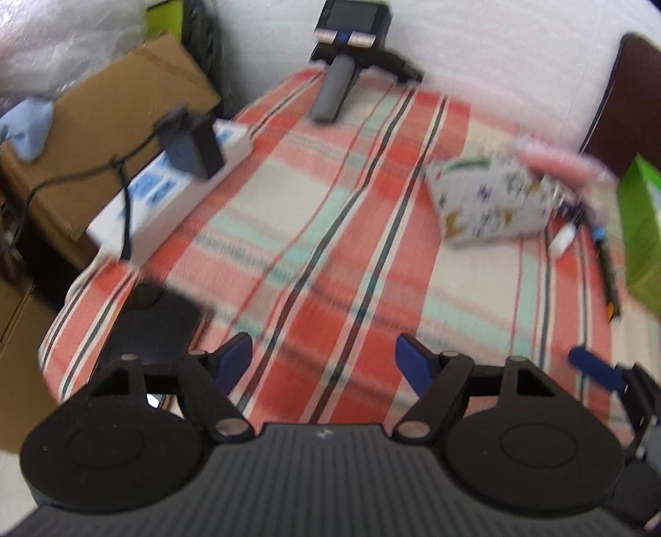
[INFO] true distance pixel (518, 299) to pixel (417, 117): 255 millimeters
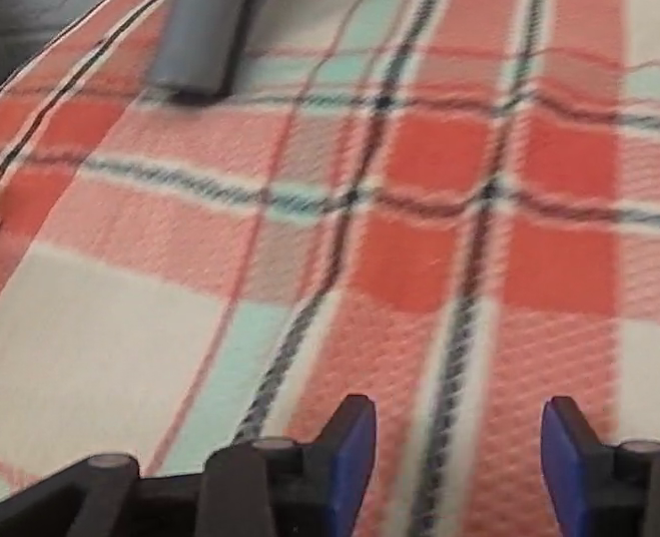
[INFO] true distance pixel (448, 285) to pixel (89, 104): 182 millimeters
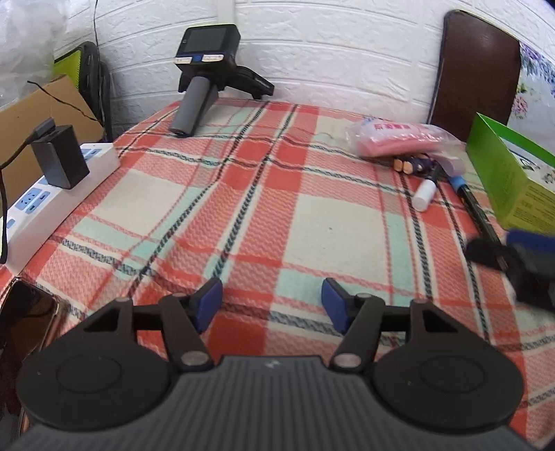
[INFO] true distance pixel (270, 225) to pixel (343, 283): 71 millimeters
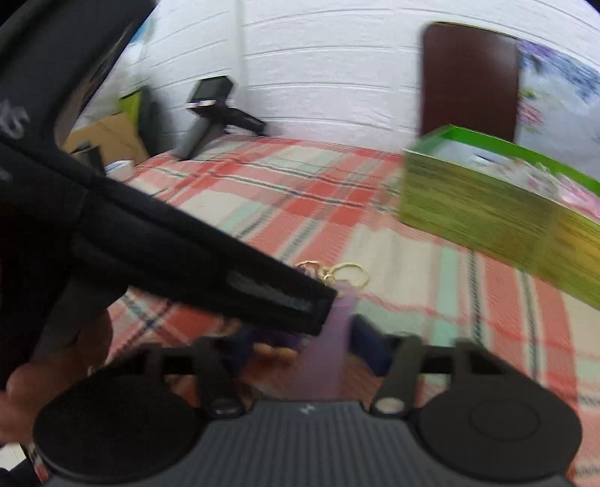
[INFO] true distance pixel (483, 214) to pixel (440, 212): 37 millimeters
